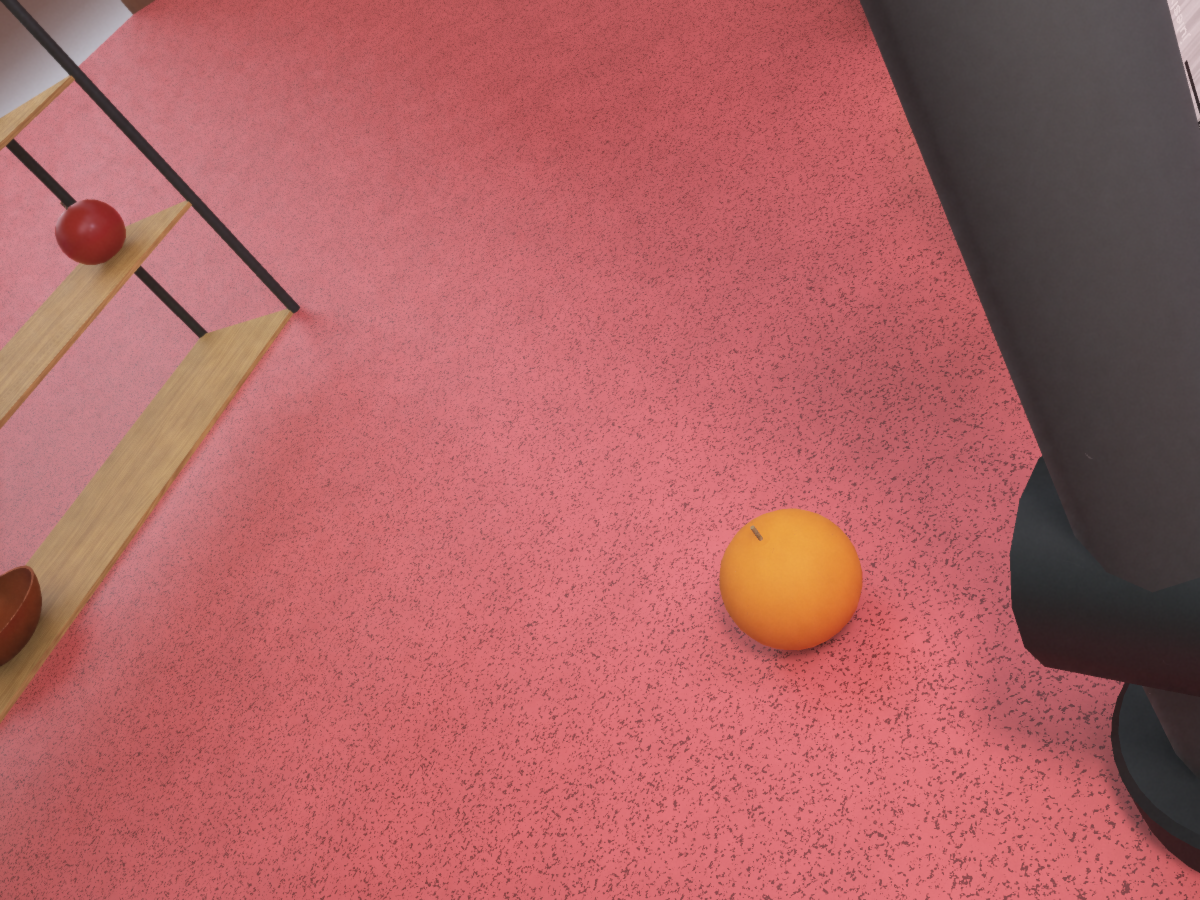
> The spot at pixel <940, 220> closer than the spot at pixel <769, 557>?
No
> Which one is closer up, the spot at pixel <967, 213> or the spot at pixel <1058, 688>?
The spot at pixel <967, 213>
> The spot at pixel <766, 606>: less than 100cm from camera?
Yes
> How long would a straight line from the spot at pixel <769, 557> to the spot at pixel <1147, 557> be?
About 26.3cm
